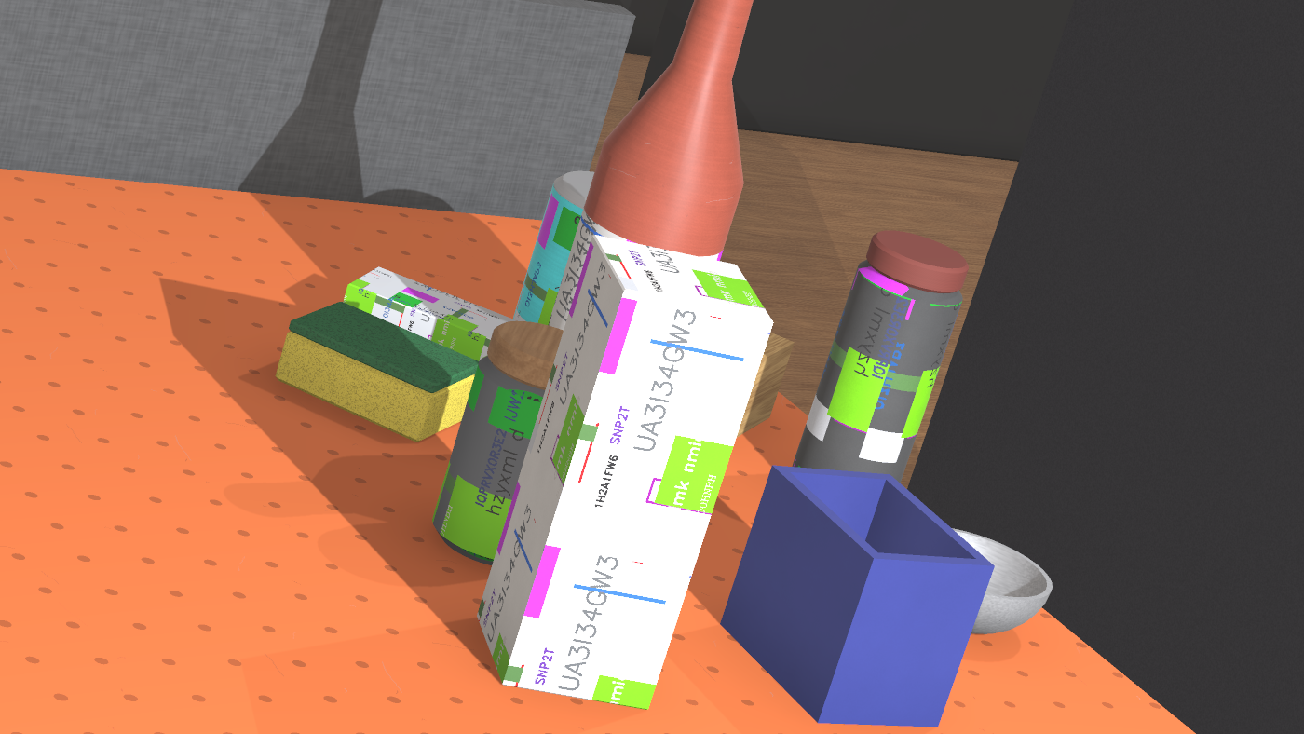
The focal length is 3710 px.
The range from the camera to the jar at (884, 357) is 2.03 m.
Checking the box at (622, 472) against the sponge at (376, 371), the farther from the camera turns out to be the sponge.
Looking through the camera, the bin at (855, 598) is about 1.77 m away.
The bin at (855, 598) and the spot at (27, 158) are 0.69 m apart.
